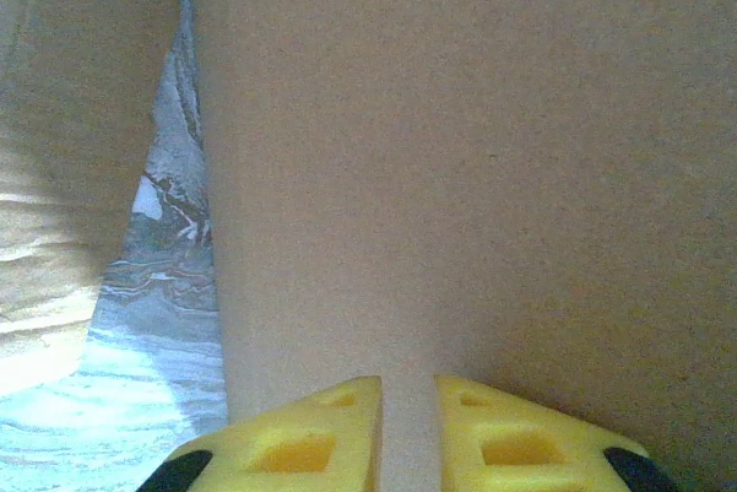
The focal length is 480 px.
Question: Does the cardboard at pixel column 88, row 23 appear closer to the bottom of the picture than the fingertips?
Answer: No.

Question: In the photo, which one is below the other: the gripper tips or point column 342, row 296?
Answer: In the photo, the gripper tips are below point column 342, row 296.

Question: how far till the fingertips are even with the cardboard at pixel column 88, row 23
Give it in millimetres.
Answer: 104 millimetres in the pointing direction.

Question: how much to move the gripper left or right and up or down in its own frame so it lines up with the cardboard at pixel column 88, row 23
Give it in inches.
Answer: Shift 4.2 inches to the left and 2.5 inches up.

